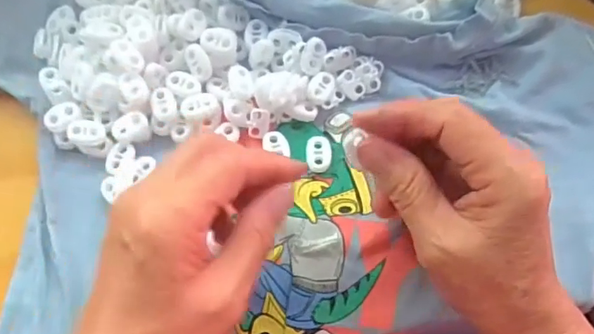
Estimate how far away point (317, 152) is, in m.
0.301
